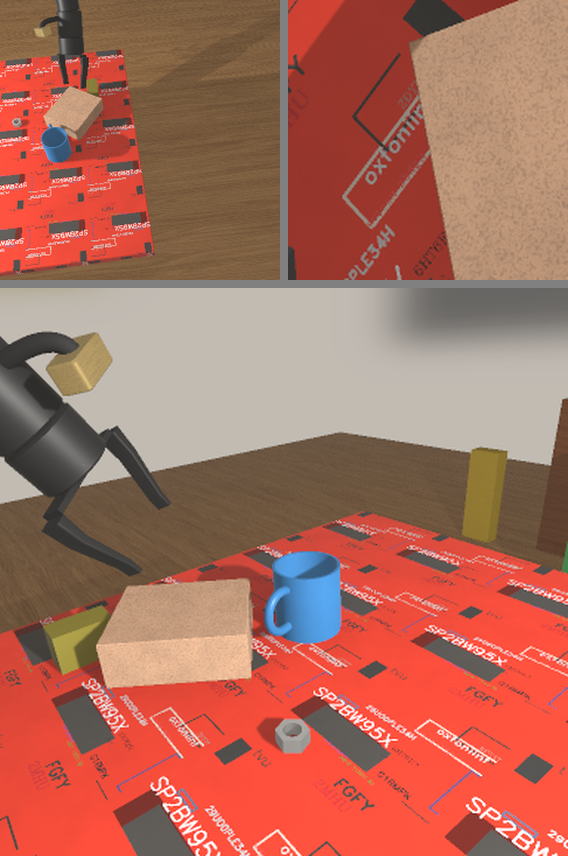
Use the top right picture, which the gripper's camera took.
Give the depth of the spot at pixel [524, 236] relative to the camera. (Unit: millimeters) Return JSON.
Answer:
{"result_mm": 253}
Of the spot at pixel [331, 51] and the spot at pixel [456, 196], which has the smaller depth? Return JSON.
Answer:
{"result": "spot at pixel [456, 196]"}
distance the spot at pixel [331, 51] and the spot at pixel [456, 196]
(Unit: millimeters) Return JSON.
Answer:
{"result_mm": 127}
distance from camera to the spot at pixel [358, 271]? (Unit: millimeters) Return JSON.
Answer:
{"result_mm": 346}
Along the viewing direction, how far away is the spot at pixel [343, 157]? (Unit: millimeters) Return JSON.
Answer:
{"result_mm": 356}
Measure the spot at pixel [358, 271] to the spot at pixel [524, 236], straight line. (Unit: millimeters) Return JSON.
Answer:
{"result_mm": 114}
